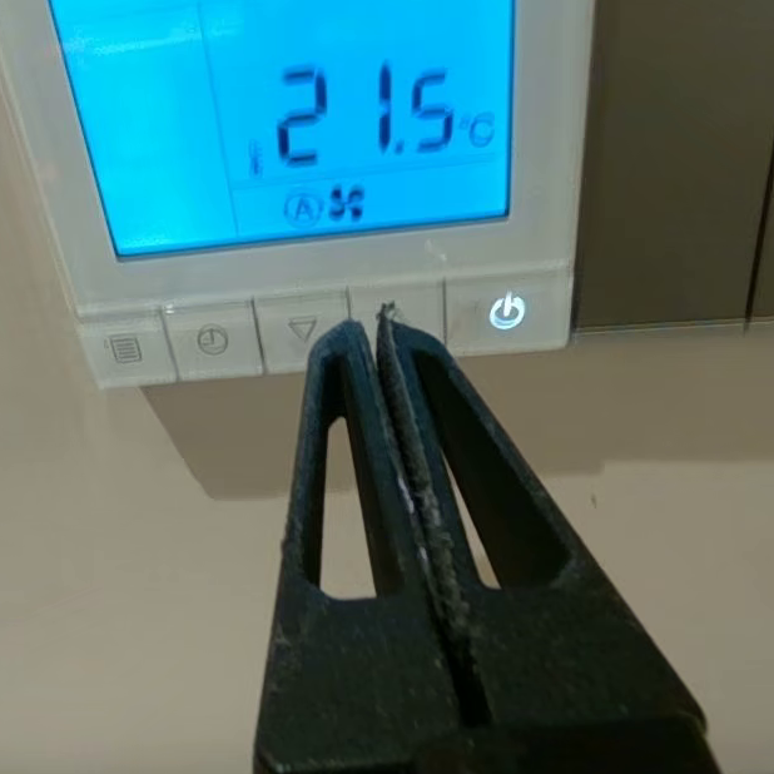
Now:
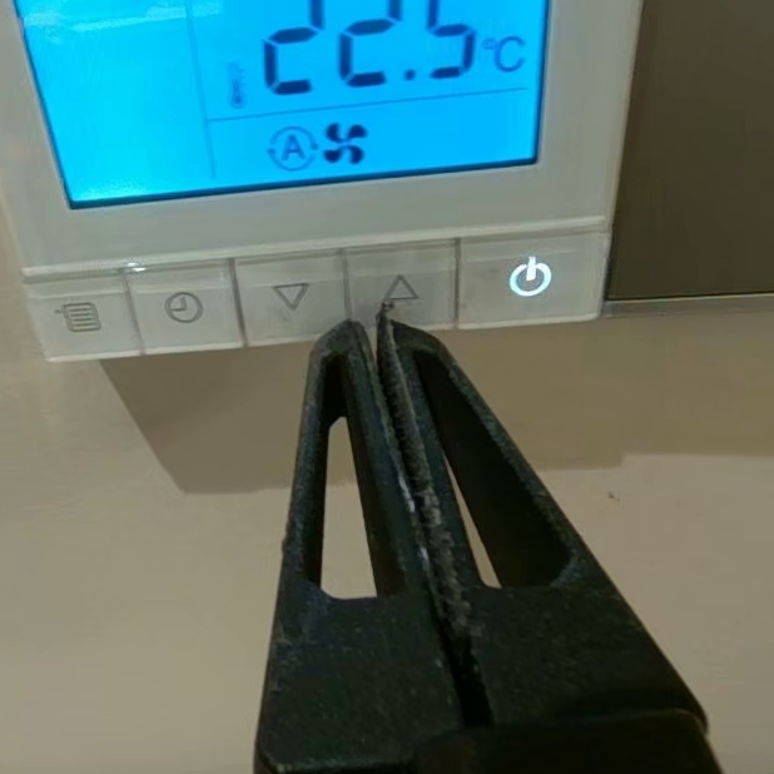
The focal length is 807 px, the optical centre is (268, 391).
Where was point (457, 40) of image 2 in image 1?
[438, 121]
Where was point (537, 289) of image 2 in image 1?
[513, 323]
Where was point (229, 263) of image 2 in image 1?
[251, 304]
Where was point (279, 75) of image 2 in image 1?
[291, 150]
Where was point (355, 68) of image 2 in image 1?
[353, 143]
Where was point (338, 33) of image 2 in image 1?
[339, 116]
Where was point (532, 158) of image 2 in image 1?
[505, 213]
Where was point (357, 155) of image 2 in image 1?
[357, 214]
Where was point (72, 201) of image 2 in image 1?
[118, 252]
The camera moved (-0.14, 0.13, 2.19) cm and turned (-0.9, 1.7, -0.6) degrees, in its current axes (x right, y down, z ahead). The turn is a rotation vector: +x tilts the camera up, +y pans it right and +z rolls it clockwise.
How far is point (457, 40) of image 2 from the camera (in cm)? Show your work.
In image 1: (438, 121)
Lens distortion: small
Without the rotation = (438, 121) rotated by (0.9, -1.7, 0.6) degrees = (417, 110)
Parallax in y = 110 - 40 = 70 px
Pixels from centre = 110 - 391 = -281 px
Depth = (focal length × move down - pixels from centre × move ahead) / parallax = (807 × 0.13 - (-281) × 2.19) / 70 = (104.91 - (-615.39)) / 70 = 720.3 / 70 = 10.3 cm
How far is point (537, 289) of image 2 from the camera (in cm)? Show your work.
In image 1: (513, 323)
Lens distortion: small
Without the rotation = (513, 323) rotated by (0.9, -1.7, 0.6) degrees = (488, 313)
Parallax in x = 488 - 537 = -49 px
Pixels from centre = 488 - 268 = 220 px
Depth = (focal length × move right - pixels from centre × move ahead) / parallax = (807 × (-0.14) - 220 × 2.19) / (-49) = (-112.98 - 481.8) / (-49) = -594.78 / (-49) = 12.1 cm
